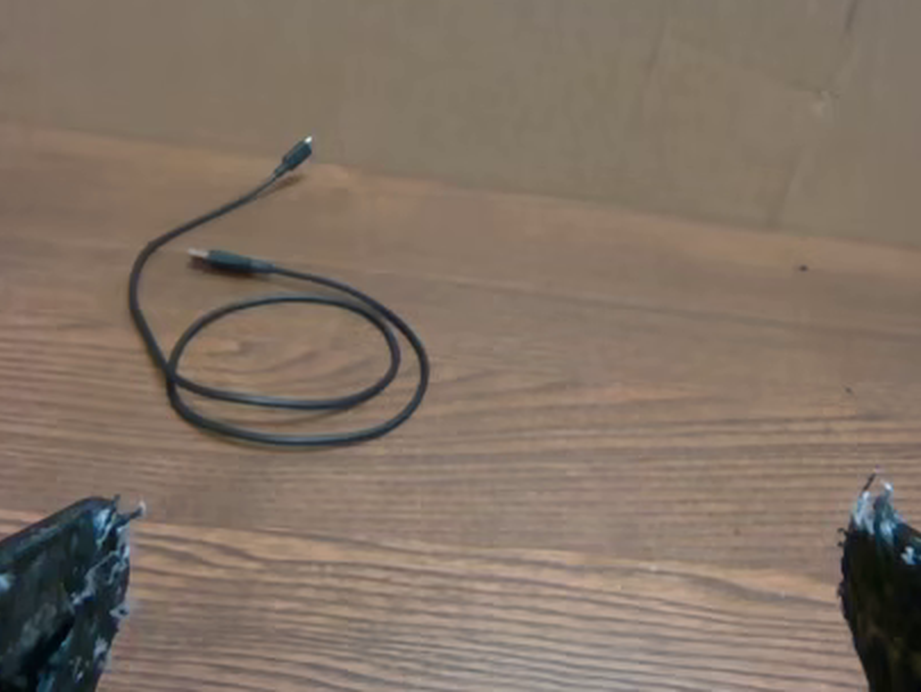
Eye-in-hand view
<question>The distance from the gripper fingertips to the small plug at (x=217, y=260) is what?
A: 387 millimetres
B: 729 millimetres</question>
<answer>A</answer>
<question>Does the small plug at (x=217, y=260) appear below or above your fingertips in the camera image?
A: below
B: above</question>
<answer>B</answer>
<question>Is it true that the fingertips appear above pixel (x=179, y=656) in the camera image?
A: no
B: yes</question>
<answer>B</answer>
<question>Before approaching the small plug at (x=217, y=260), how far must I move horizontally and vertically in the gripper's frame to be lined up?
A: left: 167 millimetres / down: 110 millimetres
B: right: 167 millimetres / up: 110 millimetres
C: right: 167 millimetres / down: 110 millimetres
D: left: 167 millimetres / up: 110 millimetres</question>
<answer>A</answer>
